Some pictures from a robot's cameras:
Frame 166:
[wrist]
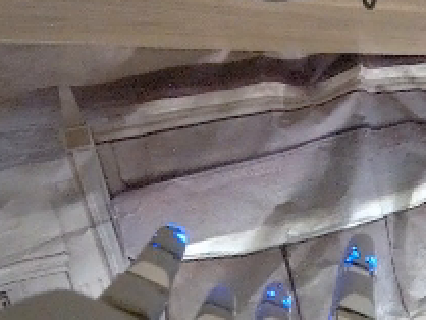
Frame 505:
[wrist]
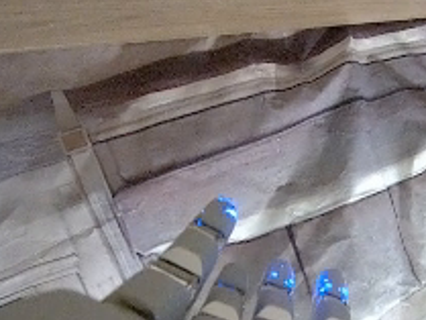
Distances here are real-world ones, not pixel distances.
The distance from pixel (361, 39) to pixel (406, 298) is 34.8 centimeters.
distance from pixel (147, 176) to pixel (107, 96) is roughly 9.3 centimeters
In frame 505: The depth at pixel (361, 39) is 64.7 centimeters.
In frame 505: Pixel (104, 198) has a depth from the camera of 52.7 centimeters.
